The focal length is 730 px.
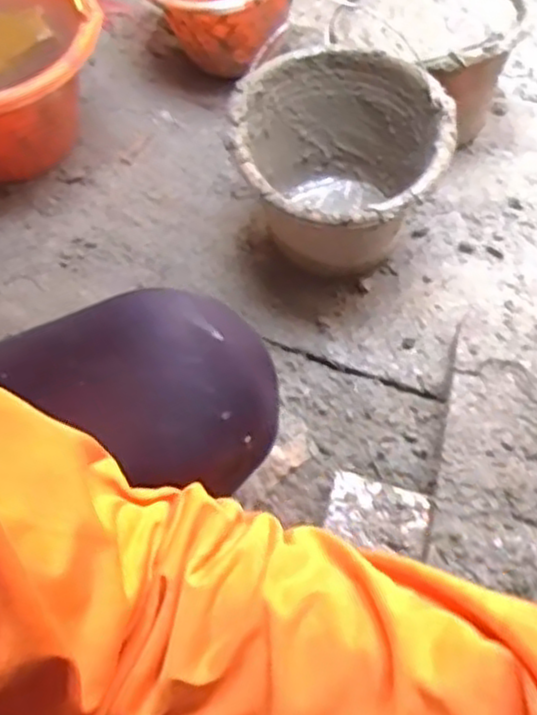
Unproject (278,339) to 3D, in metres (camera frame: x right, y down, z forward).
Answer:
(0.011, -0.023, 0.823)

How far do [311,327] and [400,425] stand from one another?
148 millimetres

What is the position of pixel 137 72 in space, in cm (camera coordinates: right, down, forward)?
(-20.4, -44.5, 109.2)

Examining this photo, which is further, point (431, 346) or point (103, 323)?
point (431, 346)

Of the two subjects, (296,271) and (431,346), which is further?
(296,271)

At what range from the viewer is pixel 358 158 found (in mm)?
901

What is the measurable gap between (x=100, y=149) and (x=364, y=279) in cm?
42.2

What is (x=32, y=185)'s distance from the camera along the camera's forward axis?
0.951 meters

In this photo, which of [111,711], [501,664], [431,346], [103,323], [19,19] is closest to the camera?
[501,664]

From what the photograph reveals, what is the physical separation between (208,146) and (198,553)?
0.818m

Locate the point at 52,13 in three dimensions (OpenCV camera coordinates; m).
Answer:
(-0.270, -0.431, 0.866)

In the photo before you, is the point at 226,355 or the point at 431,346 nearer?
the point at 226,355

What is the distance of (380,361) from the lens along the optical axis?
80.6 cm

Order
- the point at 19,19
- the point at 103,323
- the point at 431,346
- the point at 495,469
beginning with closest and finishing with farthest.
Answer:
the point at 103,323 < the point at 495,469 < the point at 431,346 < the point at 19,19

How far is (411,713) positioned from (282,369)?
0.571 meters

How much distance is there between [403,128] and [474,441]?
1.235 ft

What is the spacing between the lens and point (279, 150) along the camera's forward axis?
0.856 metres

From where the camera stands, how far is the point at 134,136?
1.016 meters

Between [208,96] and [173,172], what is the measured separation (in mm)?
173

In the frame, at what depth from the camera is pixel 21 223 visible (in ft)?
3.016

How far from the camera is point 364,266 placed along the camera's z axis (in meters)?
0.834

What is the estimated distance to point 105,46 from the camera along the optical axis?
43.10 inches

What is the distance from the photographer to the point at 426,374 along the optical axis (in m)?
0.790
